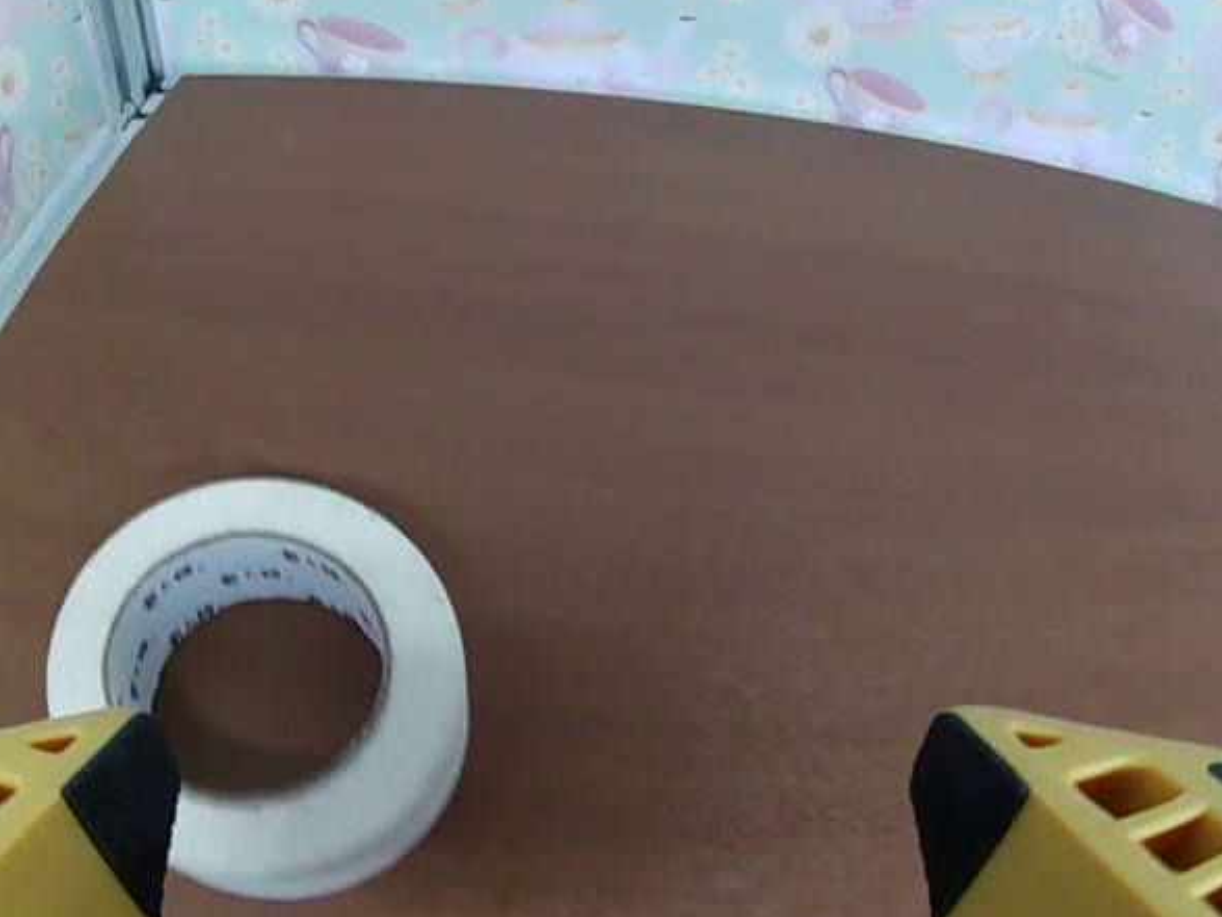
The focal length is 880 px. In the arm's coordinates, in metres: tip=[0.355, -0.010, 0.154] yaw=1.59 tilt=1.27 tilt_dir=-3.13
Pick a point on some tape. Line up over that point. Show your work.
Tape: pixel (264, 680)
Spot straight below the gripper: (543, 904)
Gap right in the image ≈ -0.082 m
Gap up in the image ≈ 0.062 m
Image right, in the arm's axes = (cos(yaw), sin(yaw)) = (cos(1.59), sin(1.59)) = (-0.019, 1.000)
Image up, in the arm's axes = (-sin(yaw), cos(yaw)) = (-1.000, -0.019)
Move = gap right * image right + gap up * image up = -0.082 * (-0.019, 1.000) + 0.062 * (-1.000, -0.019) = (-0.060, -0.083) m
Goal = tip + move = (0.355, -0.010) + (-0.060, -0.083) = (0.295, -0.093) m
Length of the move = sqrt((-0.060)^2 + (-0.083)^2) = 0.102 m
Lined up to begin with (within 0.02 m)? 0.102 >= 0.02, so no
